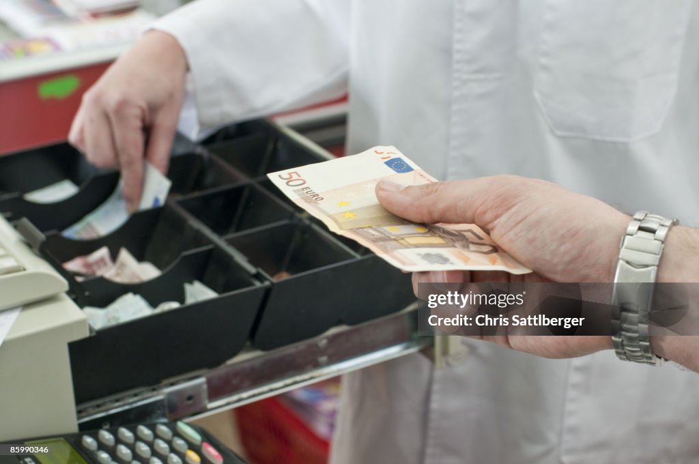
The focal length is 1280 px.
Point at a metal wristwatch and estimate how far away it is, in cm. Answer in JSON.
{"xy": [637, 286], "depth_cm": 63.5}
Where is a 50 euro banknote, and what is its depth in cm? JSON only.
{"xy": [380, 226], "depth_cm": 67.1}
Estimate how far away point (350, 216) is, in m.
0.67
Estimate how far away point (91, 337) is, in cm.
67.4
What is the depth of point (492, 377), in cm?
90.1
